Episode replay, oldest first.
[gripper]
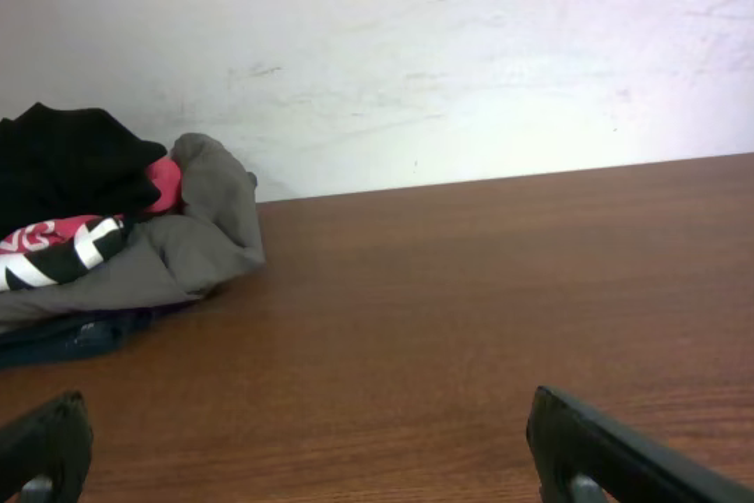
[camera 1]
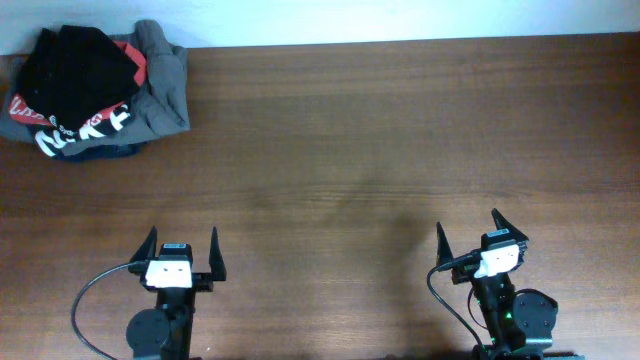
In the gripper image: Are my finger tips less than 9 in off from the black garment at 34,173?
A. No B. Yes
A
